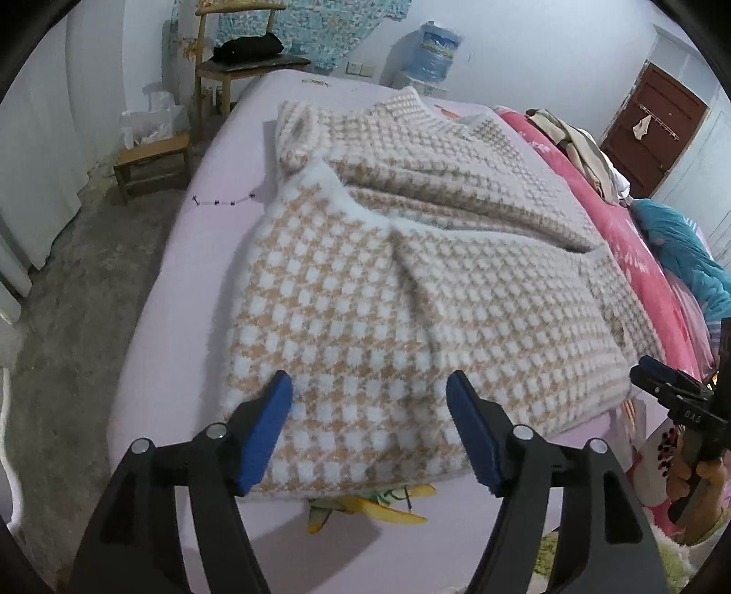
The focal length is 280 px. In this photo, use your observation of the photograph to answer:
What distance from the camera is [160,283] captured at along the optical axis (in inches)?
5.80

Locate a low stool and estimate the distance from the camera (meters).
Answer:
(150, 155), 0.629 meters

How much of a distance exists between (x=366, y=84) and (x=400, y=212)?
19.48 inches

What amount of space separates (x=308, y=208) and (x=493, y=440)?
0.502ft

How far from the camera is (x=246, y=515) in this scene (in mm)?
96

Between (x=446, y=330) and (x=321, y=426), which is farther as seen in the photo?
(x=446, y=330)

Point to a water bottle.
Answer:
[436,50]

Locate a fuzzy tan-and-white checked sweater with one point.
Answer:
(411, 297)

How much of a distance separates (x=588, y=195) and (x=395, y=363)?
22.63 inches

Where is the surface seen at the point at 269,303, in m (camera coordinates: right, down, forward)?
(-0.045, -0.002, 0.127)

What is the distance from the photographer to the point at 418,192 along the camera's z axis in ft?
0.669

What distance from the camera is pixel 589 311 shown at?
179 millimetres

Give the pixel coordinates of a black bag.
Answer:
[246,50]

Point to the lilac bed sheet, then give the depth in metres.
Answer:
(192, 274), 0.154 metres

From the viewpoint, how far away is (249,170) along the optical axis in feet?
0.709

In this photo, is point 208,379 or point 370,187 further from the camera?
point 370,187

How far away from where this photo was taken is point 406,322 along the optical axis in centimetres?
14.5

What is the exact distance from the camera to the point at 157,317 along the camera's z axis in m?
0.136

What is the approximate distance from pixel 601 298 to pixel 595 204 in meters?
0.333

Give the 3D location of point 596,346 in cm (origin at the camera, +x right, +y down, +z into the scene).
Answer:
(18.2, 3.0, 16.5)

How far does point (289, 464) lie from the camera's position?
0.314 feet

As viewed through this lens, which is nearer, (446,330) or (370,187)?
(446,330)
